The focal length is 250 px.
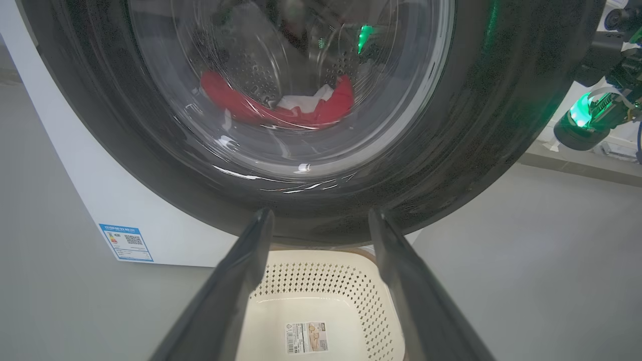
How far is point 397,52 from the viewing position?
11.83 inches

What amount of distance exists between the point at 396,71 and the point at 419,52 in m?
0.036

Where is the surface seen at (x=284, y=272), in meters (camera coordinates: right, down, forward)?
(-0.074, 0.190, 0.477)

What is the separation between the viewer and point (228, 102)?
36.3cm

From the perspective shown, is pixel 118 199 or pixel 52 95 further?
pixel 118 199

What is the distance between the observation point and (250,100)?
372 mm

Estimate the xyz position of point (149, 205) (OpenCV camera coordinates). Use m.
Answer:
(-0.279, 0.048, 0.388)

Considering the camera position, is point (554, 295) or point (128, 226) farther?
point (554, 295)

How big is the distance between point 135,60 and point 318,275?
0.459m

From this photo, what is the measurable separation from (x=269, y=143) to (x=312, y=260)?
25.0 centimetres

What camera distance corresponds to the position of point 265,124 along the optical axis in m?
0.387

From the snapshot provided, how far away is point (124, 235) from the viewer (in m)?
0.430

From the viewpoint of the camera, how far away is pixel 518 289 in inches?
25.01

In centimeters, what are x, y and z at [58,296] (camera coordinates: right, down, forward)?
(-48.8, 22.4, 41.8)

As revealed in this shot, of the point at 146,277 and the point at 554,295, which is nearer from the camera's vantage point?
the point at 146,277

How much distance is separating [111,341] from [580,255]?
1.300 meters

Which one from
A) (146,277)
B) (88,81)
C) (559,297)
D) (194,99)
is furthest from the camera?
(559,297)

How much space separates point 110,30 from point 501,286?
91.2 centimetres

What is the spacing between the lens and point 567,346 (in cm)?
52.8

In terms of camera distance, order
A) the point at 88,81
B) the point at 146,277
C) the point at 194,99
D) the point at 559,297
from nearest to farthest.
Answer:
the point at 88,81
the point at 194,99
the point at 146,277
the point at 559,297

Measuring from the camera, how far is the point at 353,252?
0.461 meters

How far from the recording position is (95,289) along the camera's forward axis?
0.444 metres

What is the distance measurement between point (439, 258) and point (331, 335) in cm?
37.2
